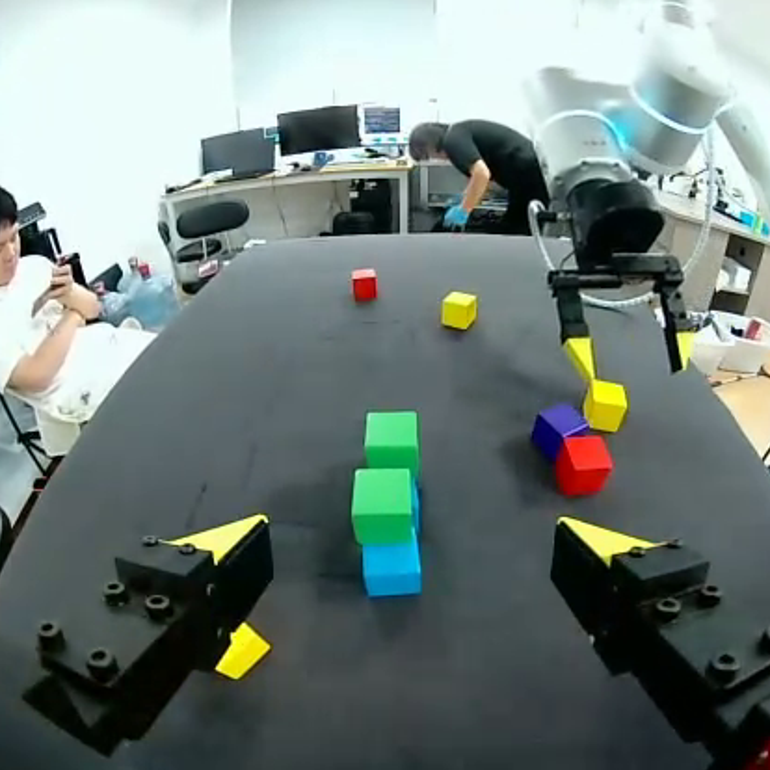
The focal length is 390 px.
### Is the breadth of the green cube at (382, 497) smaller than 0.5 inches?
No.

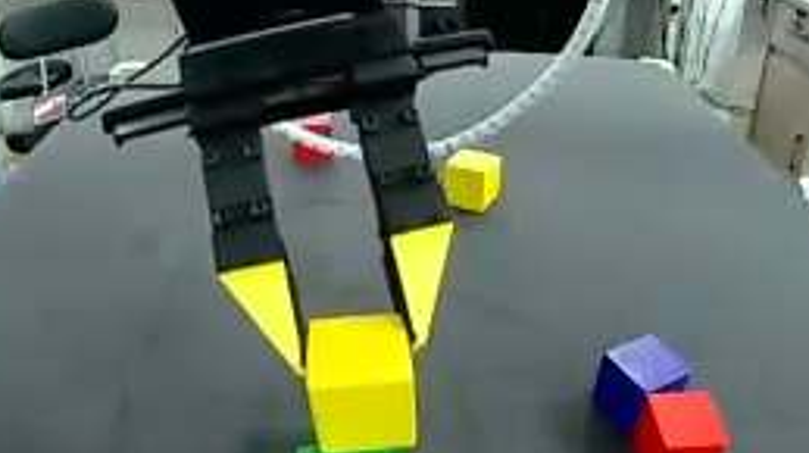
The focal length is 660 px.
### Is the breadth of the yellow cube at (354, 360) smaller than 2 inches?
Yes.

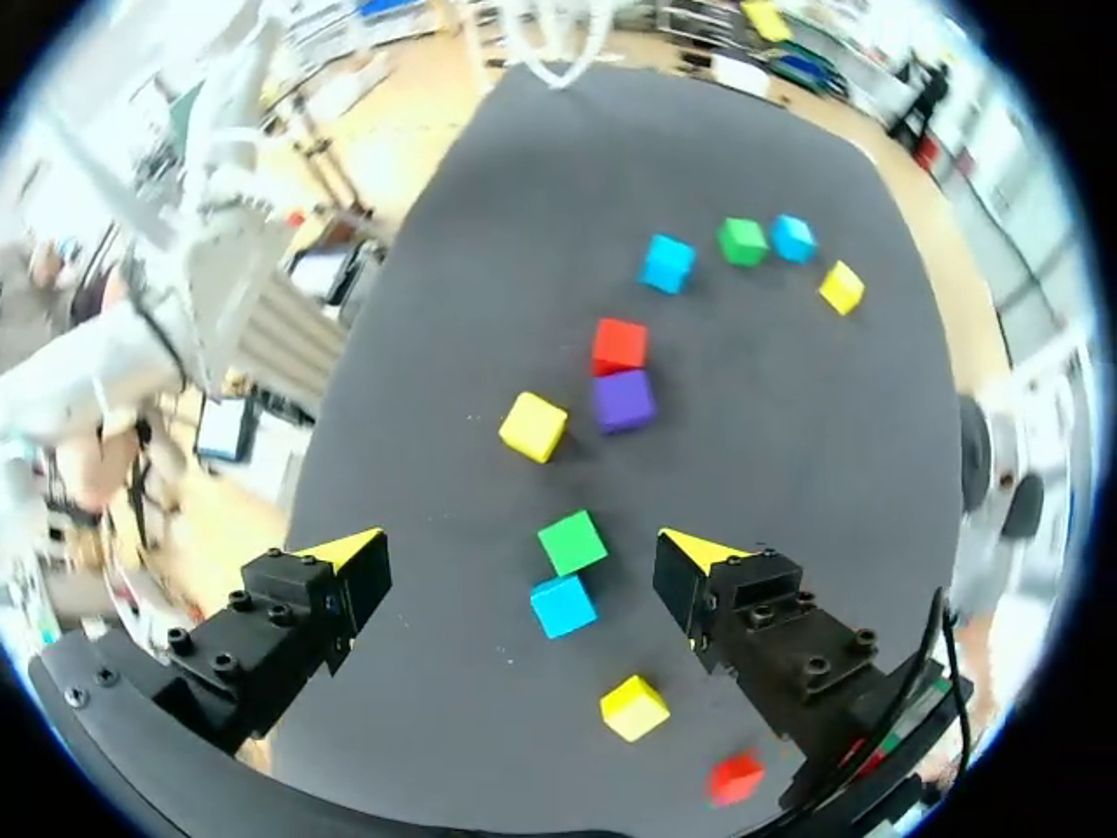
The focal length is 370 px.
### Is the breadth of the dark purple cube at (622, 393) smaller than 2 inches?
Yes.

